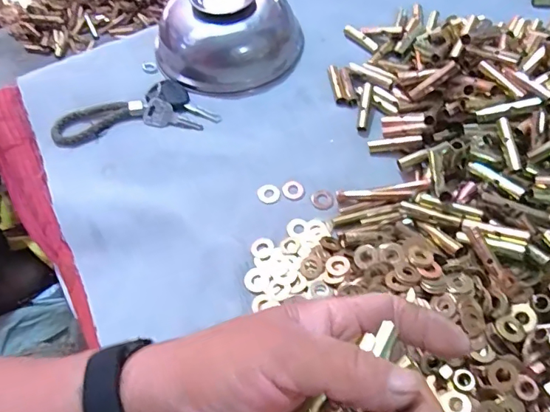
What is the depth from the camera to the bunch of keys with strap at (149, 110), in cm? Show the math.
Opposite edges: (52, 139), (220, 117)
True size across the line of sight ≈ 14.7 cm
Apparent size = √((220 - 52)² + (139 - 117)²) = 169 px
Focal length ≈ 470 px
Depth = focal length × true size / apparent size = 470 × 14.7 / 169 = 40.9 cm
